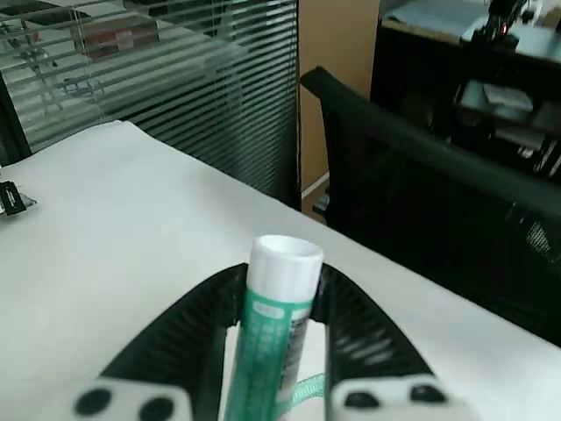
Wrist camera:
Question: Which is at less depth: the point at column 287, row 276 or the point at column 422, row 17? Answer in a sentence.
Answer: It's the point at column 287, row 276.

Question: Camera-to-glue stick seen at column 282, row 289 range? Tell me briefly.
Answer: Estimated at 4.8 inches.

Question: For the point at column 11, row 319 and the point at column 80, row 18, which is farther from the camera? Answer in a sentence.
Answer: I'd go with the point at column 80, row 18.

